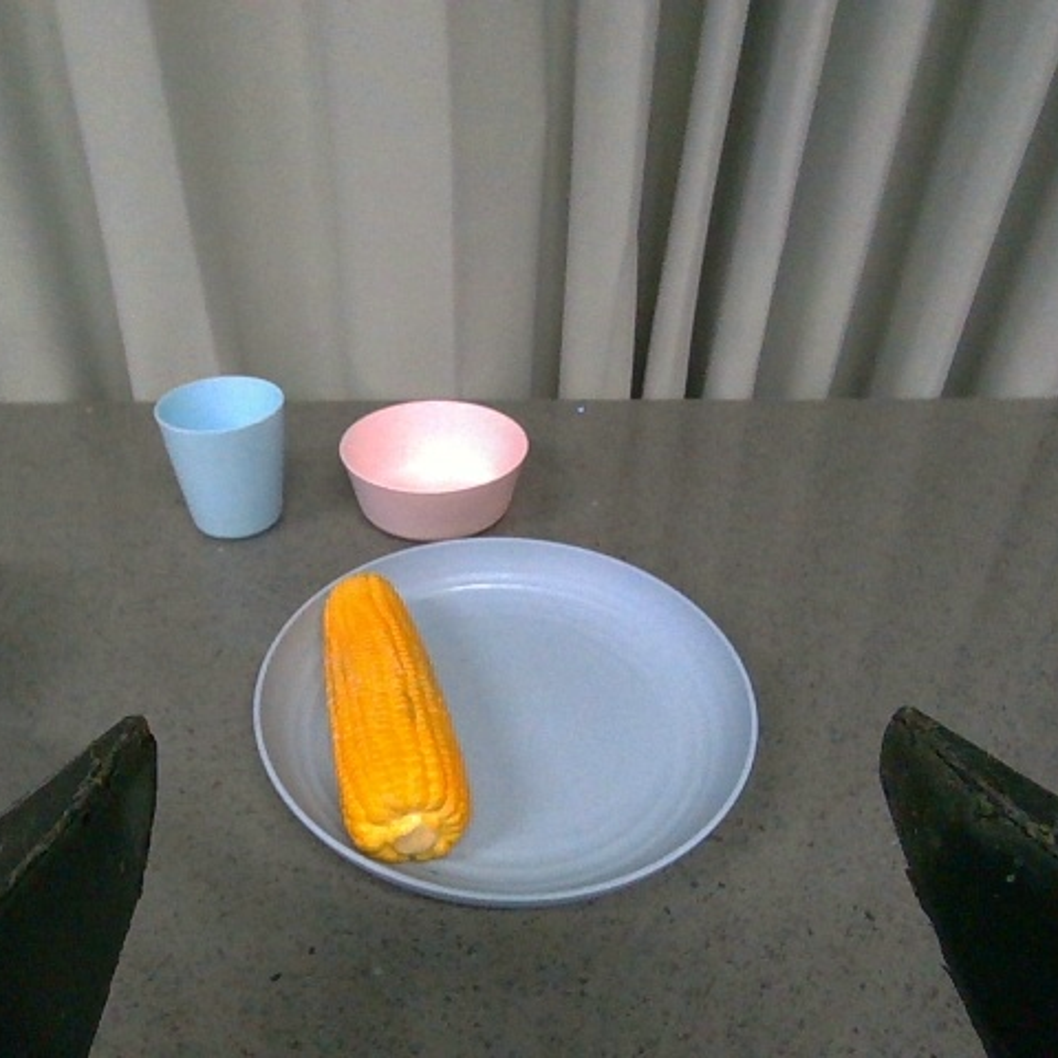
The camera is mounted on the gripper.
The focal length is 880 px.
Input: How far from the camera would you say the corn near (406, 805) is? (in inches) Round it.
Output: approximately 13 inches
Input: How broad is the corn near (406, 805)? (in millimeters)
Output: approximately 48 millimeters
